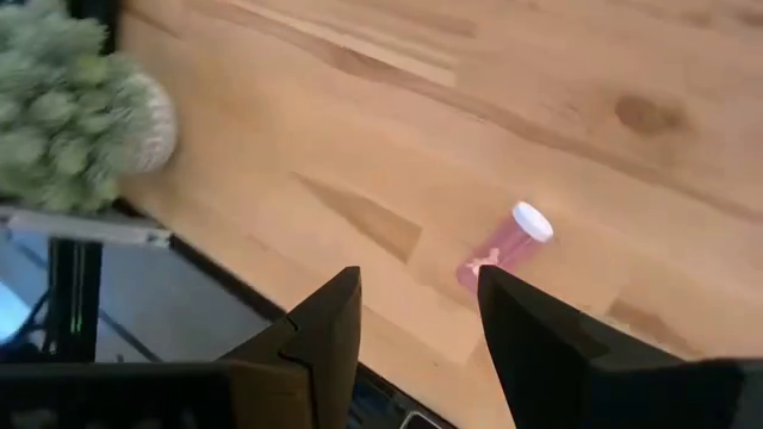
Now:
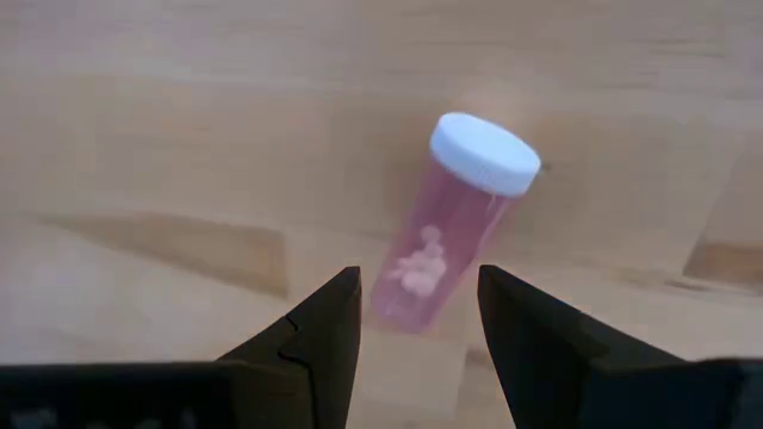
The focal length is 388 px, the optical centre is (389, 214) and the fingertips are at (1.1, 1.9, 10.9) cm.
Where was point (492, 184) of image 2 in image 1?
[534, 236]
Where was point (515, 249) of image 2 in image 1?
[531, 271]
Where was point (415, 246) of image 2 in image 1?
[484, 254]
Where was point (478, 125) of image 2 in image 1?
[533, 209]
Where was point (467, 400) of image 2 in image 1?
[478, 360]
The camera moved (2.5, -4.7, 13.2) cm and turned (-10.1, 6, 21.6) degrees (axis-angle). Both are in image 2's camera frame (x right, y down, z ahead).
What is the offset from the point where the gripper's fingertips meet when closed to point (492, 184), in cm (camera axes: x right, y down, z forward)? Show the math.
Same point in image 1: (534, 236)
Lens distortion: small
Without the rotation = (534, 236) rotated by (10.1, -6, -21.6) degrees = (477, 122)
Disparity in y = 122 - 184 = -62 px
Pixels from centre = 122 - 214 = -92 px
Depth = (focal length * move down - pixels from centre * move ahead) / disparity = (388 * (-4.7) - (-92) * 13.2) / (-62) = (-1823.6 - (-1214.4)) / (-62) = -609.2 / (-62) = 9.8 cm
Right of the camera = (x - centre x) * depth / focal length = (492 - 389) * 9.8 / 388 = 2.6 cm
Down from the camera = (y - centre y) * depth / focal length = (184 - 214) * 9.8 / 388 = -0.8 cm
Offset = (right, down, depth) - fingertips = (2.6, -0.8, 9.8) - (1.1, 1.9, 10.9) = (1.5, -2.7, -1.1) cm
Would the fingertips close on that exact spot? no
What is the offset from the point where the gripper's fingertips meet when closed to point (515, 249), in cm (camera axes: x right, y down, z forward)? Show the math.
Same point in image 1: (531, 271)
Lens distortion: small
Without the rotation = (531, 271) rotated by (10.1, -6, -21.6) degrees = (485, 156)
Disparity in y = 156 - 249 = -93 px
Pixels from centre = 156 - 214 = -58 px
Depth = (focal length * move down - pixels from centre * move ahead) / disparity = (388 * (-4.7) - (-58) * 13.2) / (-93) = (-1823.6 - (-765.6)) / (-93) = -1058 / (-93) = 11.4 cm
Right of the camera = (x - centre x) * depth / focal length = (515 - 389) * 11.4 / 388 = 3.7 cm
Down from the camera = (y - centre y) * depth / focal length = (249 - 214) * 11.4 / 388 = 1.0 cm
Offset = (right, down, depth) - fingertips = (3.7, 1.0, 11.4) - (1.1, 1.9, 10.9) = (2.6, -0.9, 0.5) cm
Would the fingertips close on that exact spot? maybe
